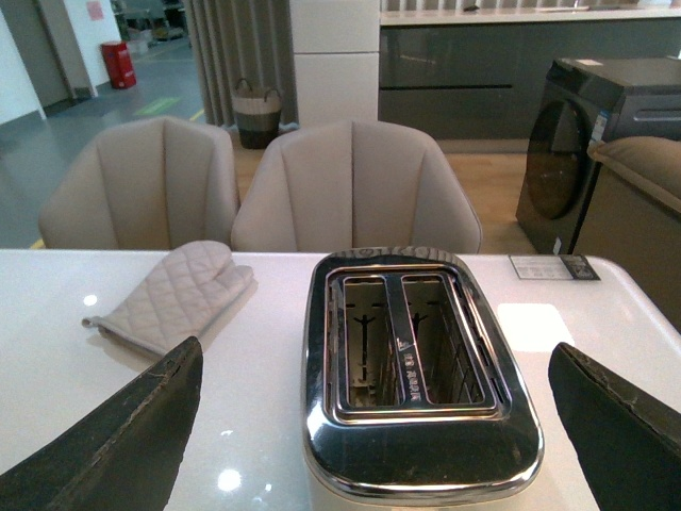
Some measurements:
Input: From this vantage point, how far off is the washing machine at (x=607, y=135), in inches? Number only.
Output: 62.1
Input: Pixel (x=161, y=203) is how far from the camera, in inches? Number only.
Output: 39.9
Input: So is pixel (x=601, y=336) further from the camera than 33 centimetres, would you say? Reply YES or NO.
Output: YES
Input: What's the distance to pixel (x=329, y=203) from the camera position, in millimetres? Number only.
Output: 941
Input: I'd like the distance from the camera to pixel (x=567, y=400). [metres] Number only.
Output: 0.093
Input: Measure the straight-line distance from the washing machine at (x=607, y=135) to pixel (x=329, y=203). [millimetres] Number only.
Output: 1256
